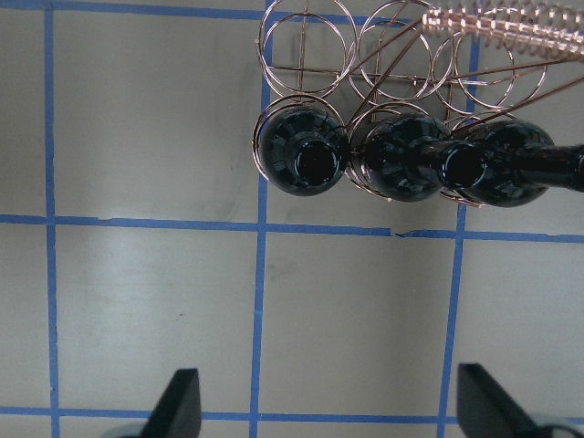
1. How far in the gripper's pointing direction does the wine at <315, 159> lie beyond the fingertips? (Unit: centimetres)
8.5 centimeters
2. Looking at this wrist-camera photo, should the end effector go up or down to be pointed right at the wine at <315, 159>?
up
